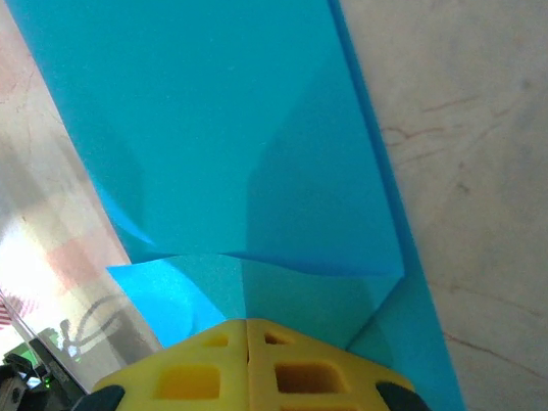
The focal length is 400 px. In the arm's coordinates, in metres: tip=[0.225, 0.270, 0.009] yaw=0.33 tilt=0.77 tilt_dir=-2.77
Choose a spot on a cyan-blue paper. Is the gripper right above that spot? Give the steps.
Cyan-blue paper: at (199, 66)
Spot straight below the gripper: (255, 337)
Gap right in the image: about -0.009 m
Gap up in the image: about 0.061 m
Image right, in the arm's axes = (cos(yaw), sin(yaw)) = (cos(0.33), sin(0.33)) = (0.946, 0.324)
Image up, in the arm's axes = (-sin(yaw), cos(yaw)) = (-0.324, 0.946)
Move = gap right * image right + gap up * image up = -0.009 * (0.946, 0.324) + 0.061 * (-0.324, 0.946) = (-0.028, 0.055) m
Goal = tip + move = (0.225, 0.270) + (-0.028, 0.055) = (0.197, 0.325) m
Distance to move = sqrt((-0.028)^2 + 0.055^2) = 0.062 m
Lined up (within 0.02 m)? 0.062 >= 0.02, so no
